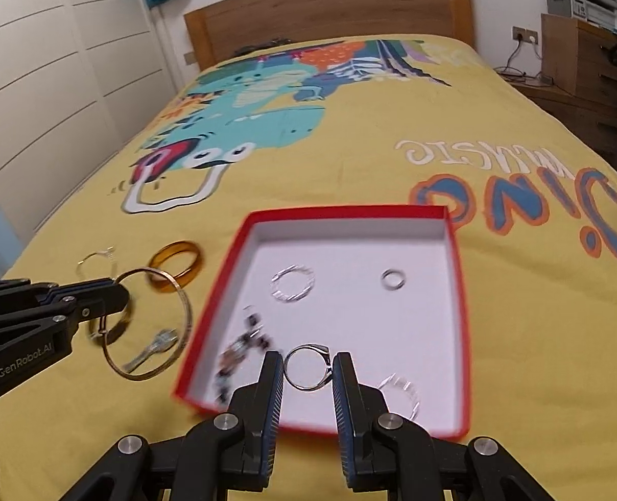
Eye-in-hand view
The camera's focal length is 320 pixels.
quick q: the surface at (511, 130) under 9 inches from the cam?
No
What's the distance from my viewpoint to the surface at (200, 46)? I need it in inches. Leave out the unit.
59.8
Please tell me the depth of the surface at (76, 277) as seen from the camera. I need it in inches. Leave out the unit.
15.9
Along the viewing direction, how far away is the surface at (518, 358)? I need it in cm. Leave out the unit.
19.3
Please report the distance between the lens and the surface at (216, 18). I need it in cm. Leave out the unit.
139.9
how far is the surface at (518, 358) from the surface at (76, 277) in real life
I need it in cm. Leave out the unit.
57.7
